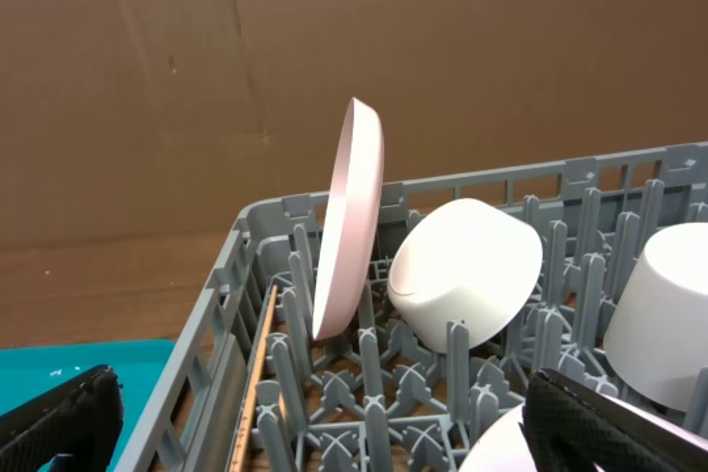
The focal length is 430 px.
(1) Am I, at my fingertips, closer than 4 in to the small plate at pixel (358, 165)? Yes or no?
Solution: no
